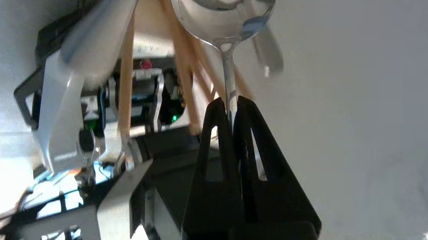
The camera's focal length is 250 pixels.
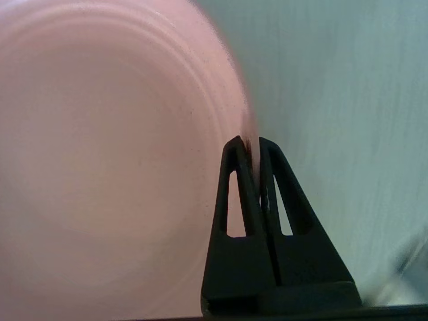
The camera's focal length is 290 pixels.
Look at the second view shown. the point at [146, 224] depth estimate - 16cm
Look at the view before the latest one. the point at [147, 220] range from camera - 46cm
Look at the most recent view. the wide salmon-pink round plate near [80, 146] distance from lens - 16cm
